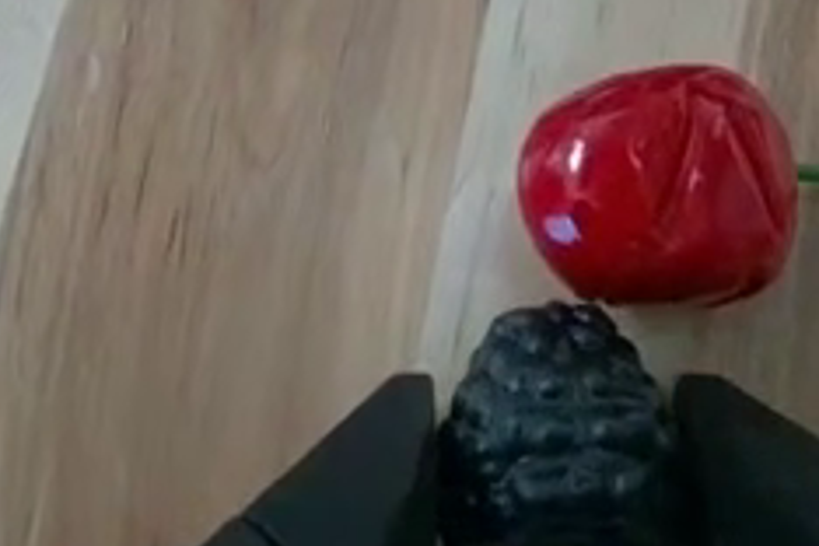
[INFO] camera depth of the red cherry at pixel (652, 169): 10 centimetres
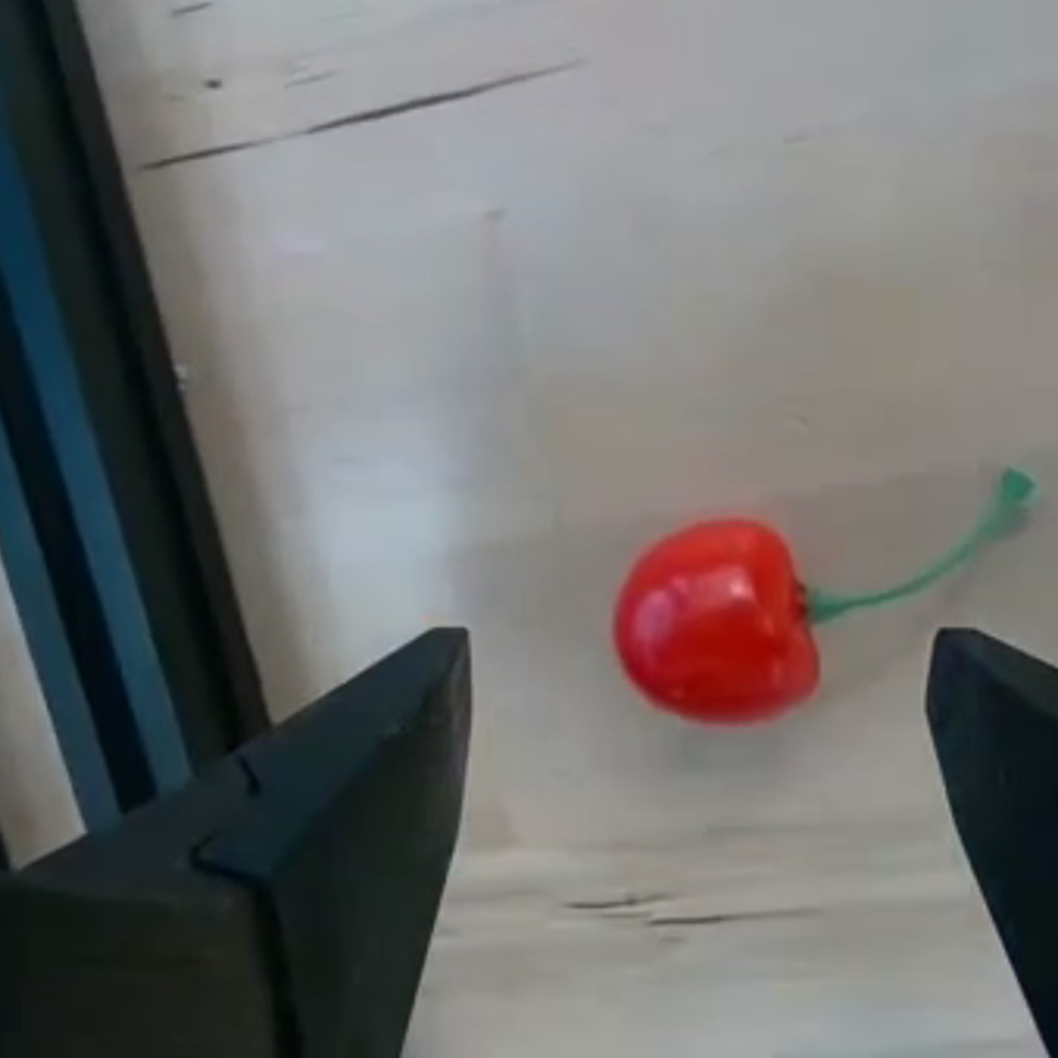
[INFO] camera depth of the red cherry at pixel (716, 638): 13 centimetres
